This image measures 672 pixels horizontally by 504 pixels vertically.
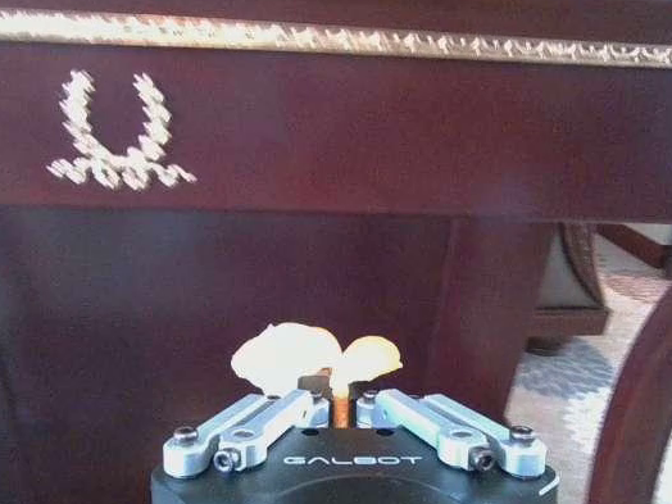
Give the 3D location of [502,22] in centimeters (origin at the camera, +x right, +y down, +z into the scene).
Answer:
(9.9, -13.7, 30.7)

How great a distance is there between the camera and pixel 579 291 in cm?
129.5

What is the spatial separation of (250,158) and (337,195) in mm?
62

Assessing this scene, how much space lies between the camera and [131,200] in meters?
0.33

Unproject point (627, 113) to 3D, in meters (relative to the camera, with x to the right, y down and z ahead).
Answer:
(0.188, -0.089, 0.335)

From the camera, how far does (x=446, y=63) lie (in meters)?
0.31

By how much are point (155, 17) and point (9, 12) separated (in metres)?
0.08

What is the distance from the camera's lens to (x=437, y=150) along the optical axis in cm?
33.1

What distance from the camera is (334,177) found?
33.0cm

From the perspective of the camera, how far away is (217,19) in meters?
0.29

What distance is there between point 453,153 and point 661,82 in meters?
0.14

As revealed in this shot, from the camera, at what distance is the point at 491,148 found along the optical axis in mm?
334

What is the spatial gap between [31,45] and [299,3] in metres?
0.16

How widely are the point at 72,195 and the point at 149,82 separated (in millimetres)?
92

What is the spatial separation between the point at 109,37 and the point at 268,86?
0.10 m

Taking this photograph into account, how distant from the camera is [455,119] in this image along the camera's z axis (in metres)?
0.33

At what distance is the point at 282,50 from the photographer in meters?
0.30

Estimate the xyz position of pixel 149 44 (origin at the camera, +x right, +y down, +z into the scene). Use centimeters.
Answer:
(-10.9, -12.2, 29.2)
